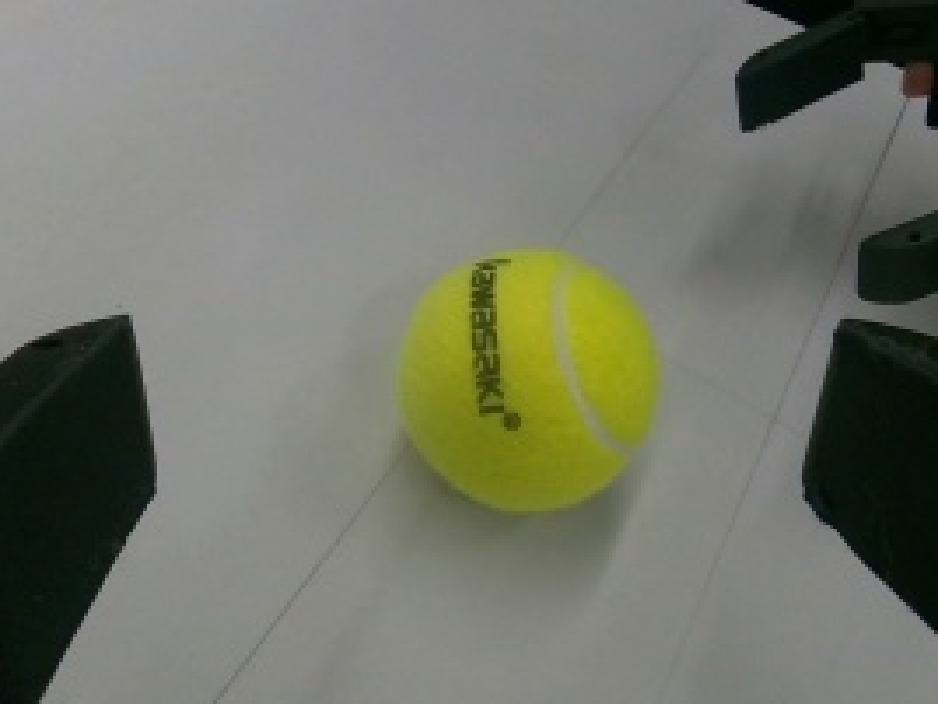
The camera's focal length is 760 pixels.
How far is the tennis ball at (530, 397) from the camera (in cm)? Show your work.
Real size ≈ 6.1 cm
Edge pixels: (530, 250), (530, 509)
Apparent size = 509 - 250 = 259 px
Distance from the camera = focal length · real size / apparent size = 760 · 6.1 / 259 = 17.9 cm
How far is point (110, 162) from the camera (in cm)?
25.9
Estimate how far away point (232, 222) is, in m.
0.253
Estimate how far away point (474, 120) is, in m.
0.306
